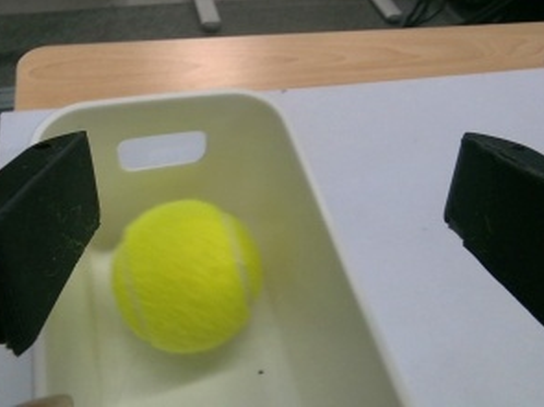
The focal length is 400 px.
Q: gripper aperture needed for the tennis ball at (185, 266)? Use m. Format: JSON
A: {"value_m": 0.062}
